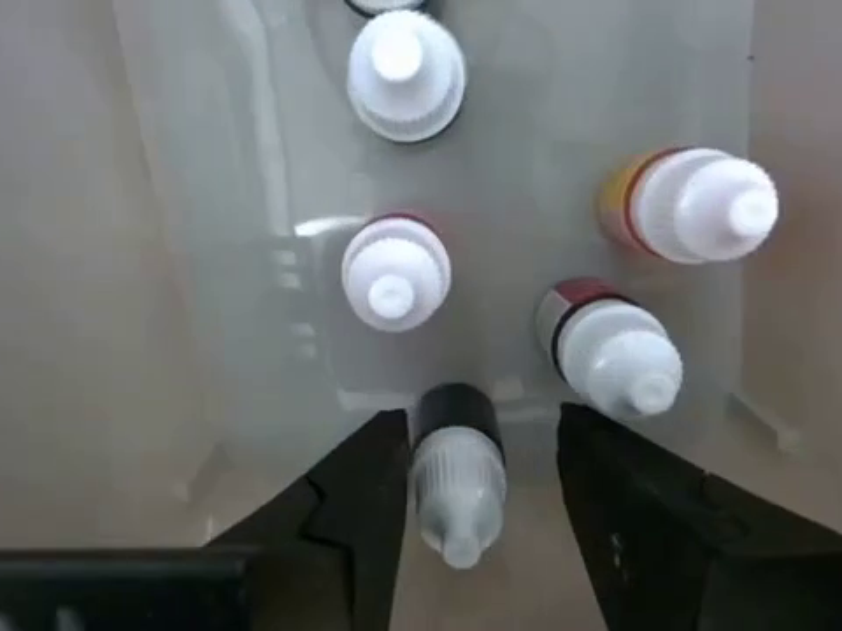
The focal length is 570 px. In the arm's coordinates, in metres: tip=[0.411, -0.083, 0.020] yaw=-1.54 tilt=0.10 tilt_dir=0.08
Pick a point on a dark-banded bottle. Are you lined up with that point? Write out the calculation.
Dark-banded bottle: at (456, 474)
Where the gripper would land: (477, 418)
Offset right in the picture ≈ -0.004 m
Offset up in the picture ≈ -0.005 m
Picture right, in the arm's axes = (cos(yaw), sin(yaw)) = (cos(-1.54), sin(-1.54)) = (0.031, -1.000)
Picture up, in the arm's axes = (-sin(yaw), cos(yaw)) = (1.000, 0.031)
Move = offset right · picture right + offset up · picture up = -0.004 · (0.031, -1.000) + (-0.005) · (1.000, 0.031) = (-0.005, 0.004) m
Goal = tip + move = (0.411, -0.083) + (-0.005, 0.004) = (0.406, -0.079) m
Length of the move = √((-0.005)² + 0.004²) = 0.006 m
Lined up (within 0.02 m)? 0.006 < 0.02, so yes
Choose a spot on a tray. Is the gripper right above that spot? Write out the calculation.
Tray: at (213, 263)
Where the gripper would land: (477, 418)
Offset right in the picture ≈ -0.057 m
Offset up in the picture ≈ 0.028 m
Picture right, in the arm's axes = (cos(yaw), sin(yaw)) = (cos(-1.54), sin(-1.54)) = (0.031, -1.000)
Picture up, in the arm's axes = (-sin(yaw), cos(yaw)) = (1.000, 0.031)
Move = offset right · picture right + offset up · picture up = -0.057 · (0.031, -1.000) + 0.028 · (1.000, 0.031) = (0.026, 0.058) m
Goal = tip + move = (0.411, -0.083) + (0.026, 0.058) = (0.437, -0.025) m
Length of the move = √(0.026² + 0.058²) = 0.064 m
Lined up (within 0.02 m)? 0.064 ≥ 0.02, so no
